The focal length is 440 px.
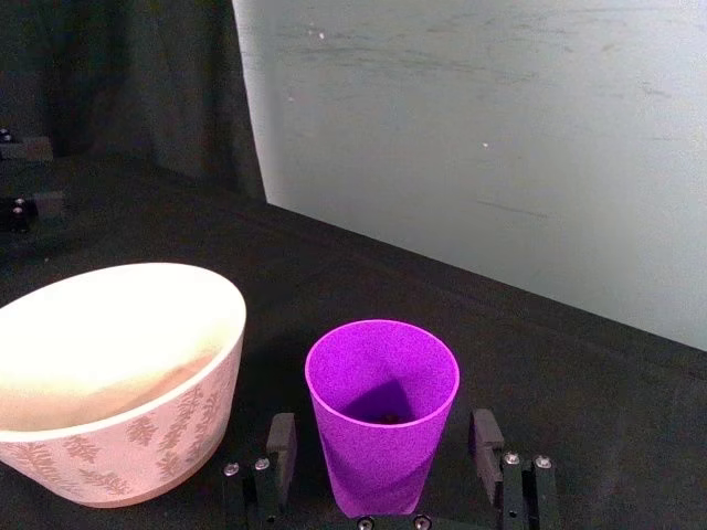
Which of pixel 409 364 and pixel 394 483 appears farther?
pixel 409 364

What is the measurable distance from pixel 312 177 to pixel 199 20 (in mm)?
345

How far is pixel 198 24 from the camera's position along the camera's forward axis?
0.772 meters

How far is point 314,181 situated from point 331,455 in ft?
2.547

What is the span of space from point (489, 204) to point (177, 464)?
602 mm

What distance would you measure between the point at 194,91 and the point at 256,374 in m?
0.709

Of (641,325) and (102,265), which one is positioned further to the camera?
(641,325)

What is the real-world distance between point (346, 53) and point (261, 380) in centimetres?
62.9

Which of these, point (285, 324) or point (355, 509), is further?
point (285, 324)

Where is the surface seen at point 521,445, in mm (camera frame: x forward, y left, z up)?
(251, -98, -104)

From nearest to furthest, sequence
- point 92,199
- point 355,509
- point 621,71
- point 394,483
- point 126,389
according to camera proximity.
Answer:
point 394,483
point 355,509
point 126,389
point 621,71
point 92,199

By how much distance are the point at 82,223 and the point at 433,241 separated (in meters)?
0.540

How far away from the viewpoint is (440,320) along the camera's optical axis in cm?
34.6

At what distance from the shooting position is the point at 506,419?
10.50 inches

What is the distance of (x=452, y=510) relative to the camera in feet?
0.721

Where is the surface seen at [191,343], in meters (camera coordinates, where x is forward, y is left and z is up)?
(0.279, 0.104, -0.050)

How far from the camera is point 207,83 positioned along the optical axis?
0.818 meters

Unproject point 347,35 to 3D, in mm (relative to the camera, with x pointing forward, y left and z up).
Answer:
(728, 9, 387)

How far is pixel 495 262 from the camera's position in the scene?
726mm

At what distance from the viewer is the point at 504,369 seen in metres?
0.300

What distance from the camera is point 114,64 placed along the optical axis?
76.9 cm

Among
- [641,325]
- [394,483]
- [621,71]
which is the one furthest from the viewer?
[641,325]

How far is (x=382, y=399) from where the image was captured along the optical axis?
22.3 cm
